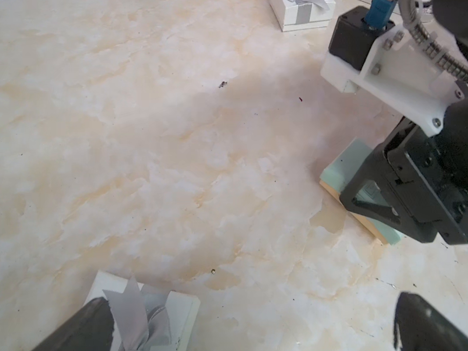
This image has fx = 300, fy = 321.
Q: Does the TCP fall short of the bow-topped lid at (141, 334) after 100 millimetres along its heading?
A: no
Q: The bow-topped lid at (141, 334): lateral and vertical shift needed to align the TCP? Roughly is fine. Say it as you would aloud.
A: seventy millimetres left and ninety-seven millimetres down
